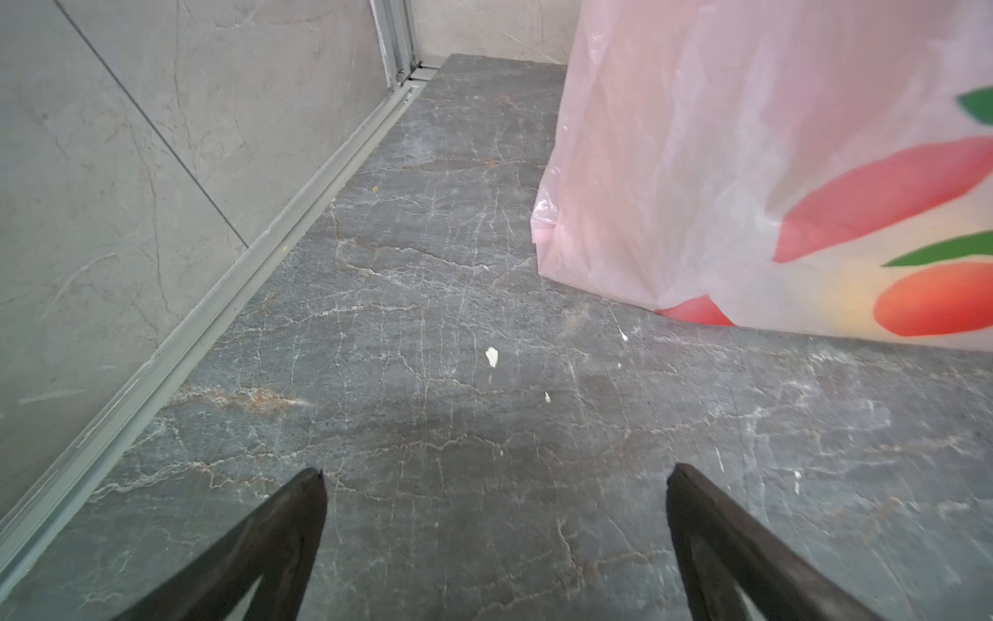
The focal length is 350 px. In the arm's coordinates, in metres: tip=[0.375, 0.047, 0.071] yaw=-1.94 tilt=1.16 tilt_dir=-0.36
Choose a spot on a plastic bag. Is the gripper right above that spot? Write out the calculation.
Plastic bag: at (767, 184)
Spot straight below the gripper: (497, 530)
Error right in the image ≈ 0.076 m
Error up in the image ≈ 0.058 m
Image right, in the arm's axes = (cos(yaw), sin(yaw)) = (cos(-1.94), sin(-1.94)) = (-0.361, -0.933)
Image up, in the arm's axes = (-sin(yaw), cos(yaw)) = (0.933, -0.361)
Move = error right × image right + error up × image up = 0.076 × (-0.361, -0.933) + 0.058 × (0.933, -0.361) = (0.027, -0.092) m
New position = tip + move = (0.375, 0.047) + (0.027, -0.092) = (0.402, -0.045) m
Distance to move = √(0.027² + (-0.092)²) = 0.096 m
Lined up (within 0.02 m)? 0.096 ≥ 0.02, so no
